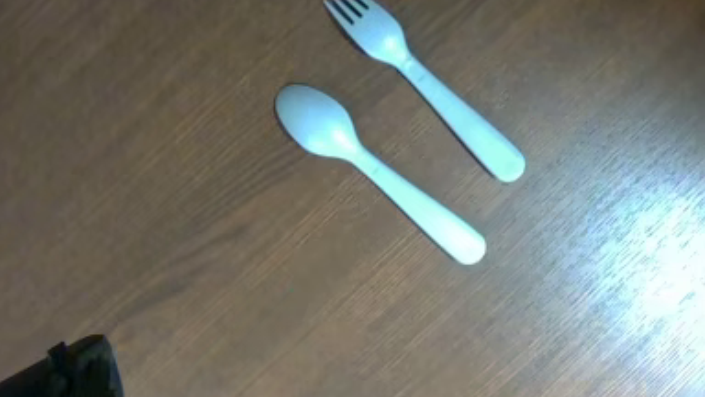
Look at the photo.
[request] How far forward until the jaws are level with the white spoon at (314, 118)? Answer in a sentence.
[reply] Along the tool axis, the white spoon at (314, 118) sits beyond the tool tip by 257 millimeters.
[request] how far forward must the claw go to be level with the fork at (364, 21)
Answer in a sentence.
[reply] The gripper's remaining advance to be level with the fork at (364, 21) is 279 millimeters.
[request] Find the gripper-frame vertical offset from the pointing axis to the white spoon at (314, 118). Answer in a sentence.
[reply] For the arm to point straight at the white spoon at (314, 118), its up/down shift in the end effector's frame is 58 millimeters down.
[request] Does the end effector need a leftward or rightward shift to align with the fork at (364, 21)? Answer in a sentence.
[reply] To bring the tool in line with the fork at (364, 21), nudge it left.
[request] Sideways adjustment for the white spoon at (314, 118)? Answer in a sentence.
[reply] The lateral offset of the white spoon at (314, 118) from the gripper fingertips is 56 millimeters left.
